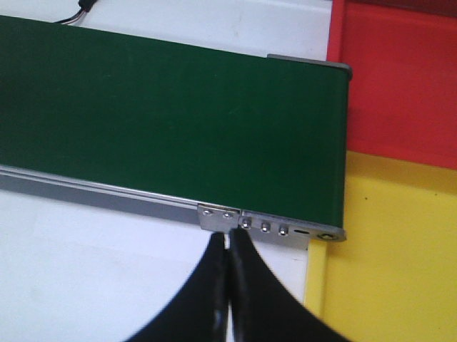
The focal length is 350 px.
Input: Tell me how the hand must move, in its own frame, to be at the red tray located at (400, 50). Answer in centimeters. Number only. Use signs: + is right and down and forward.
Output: 20.3, -4.9, 34.8
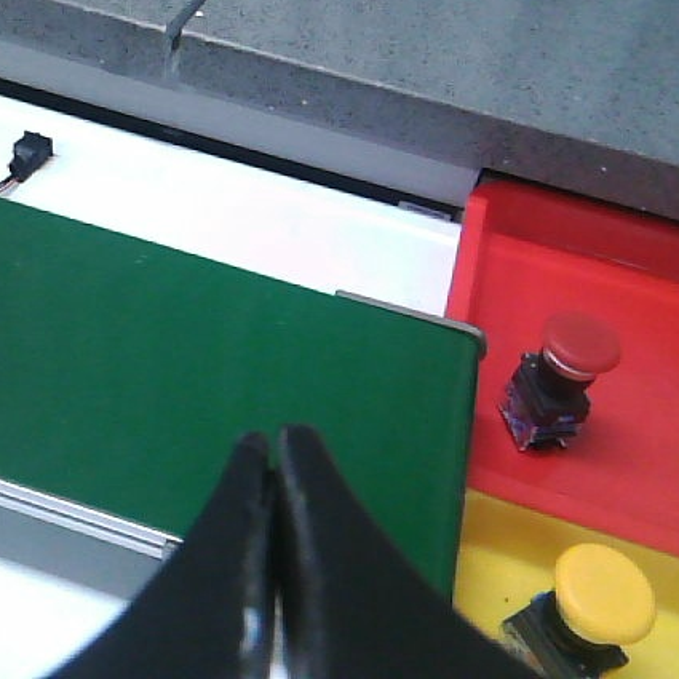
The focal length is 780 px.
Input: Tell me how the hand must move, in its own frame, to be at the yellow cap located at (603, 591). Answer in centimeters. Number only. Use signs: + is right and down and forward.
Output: 12.2, 14.5, 14.1
